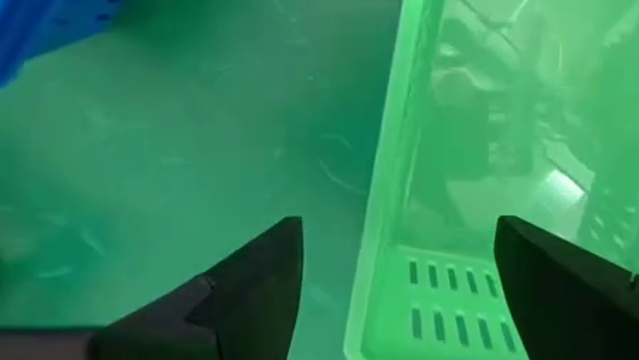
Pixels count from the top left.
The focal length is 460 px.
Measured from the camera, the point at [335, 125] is 17 cm away.
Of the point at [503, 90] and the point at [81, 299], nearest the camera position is the point at [503, 90].
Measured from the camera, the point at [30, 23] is 11 cm away.
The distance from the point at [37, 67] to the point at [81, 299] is 9 cm.
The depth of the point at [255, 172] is 17 cm.
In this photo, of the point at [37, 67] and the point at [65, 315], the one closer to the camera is the point at [37, 67].
